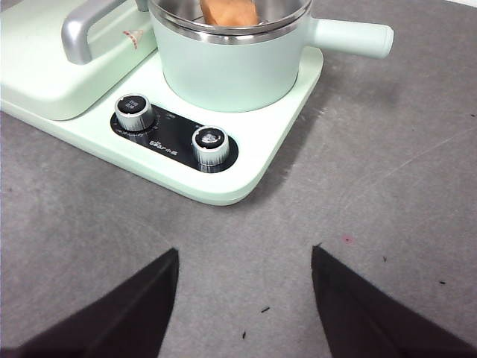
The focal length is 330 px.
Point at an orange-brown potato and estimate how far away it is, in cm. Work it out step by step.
Pixel: (220, 13)
Edges: (203, 13), (256, 13)
Apparent size = 256 - 203 = 53 px
Real size ~ 5.3 cm
Distance = focal length * real size / apparent size = 330 * 5.3 / 53 = 33.0 cm
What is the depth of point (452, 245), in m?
0.331
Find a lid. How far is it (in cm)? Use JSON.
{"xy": [43, 85], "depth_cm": 31.5}
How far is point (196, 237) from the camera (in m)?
0.328
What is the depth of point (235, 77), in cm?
31.2
